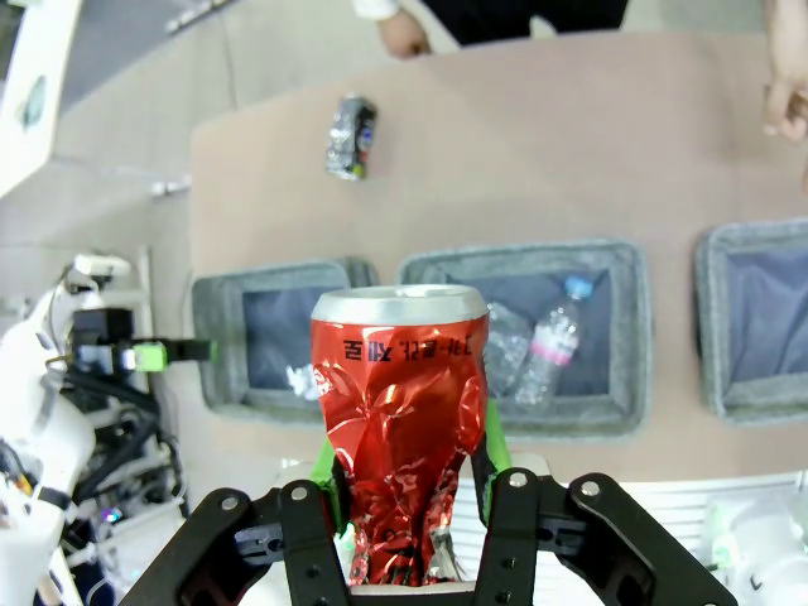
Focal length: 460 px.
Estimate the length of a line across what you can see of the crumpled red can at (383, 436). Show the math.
Real span ~ 4.2 cm
Endpoints: (327, 436), (482, 436)
Span in the image = 482 - 327 = 155 px
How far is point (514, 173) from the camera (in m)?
0.561
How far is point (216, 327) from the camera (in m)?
0.717
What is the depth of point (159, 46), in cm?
208.8
